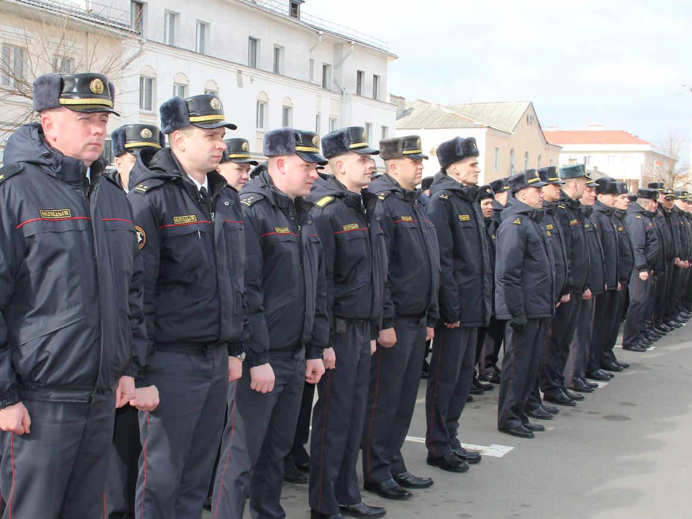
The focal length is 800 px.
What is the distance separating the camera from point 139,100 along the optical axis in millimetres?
30163

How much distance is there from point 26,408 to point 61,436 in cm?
17

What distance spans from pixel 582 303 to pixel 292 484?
4.77 m

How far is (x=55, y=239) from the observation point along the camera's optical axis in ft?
10.0

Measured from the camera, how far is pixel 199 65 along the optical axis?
33.4 meters

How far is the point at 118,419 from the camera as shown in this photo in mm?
4847

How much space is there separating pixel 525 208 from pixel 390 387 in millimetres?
2735

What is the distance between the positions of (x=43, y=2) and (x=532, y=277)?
22.8 meters

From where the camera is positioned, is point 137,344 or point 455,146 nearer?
point 137,344

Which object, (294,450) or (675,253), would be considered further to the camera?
(675,253)

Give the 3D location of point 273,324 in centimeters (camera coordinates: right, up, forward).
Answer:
(-40, -36, 447)

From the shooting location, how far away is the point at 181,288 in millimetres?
3763

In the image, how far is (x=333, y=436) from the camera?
5.06 meters

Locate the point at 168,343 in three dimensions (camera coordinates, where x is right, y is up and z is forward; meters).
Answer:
(-0.83, -0.40, 3.73)

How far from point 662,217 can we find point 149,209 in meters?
12.3

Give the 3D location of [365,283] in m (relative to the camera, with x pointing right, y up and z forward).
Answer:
(0.12, -0.15, 5.13)

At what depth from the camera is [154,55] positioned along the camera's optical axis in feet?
101

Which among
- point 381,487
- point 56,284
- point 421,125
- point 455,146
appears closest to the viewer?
point 56,284

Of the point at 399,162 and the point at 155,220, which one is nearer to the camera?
the point at 155,220

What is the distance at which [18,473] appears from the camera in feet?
9.91

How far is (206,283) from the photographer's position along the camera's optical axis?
3.78m

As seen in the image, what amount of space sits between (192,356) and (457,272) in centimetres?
325

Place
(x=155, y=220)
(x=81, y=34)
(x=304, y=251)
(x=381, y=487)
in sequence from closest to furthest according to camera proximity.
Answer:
1. (x=155, y=220)
2. (x=304, y=251)
3. (x=381, y=487)
4. (x=81, y=34)
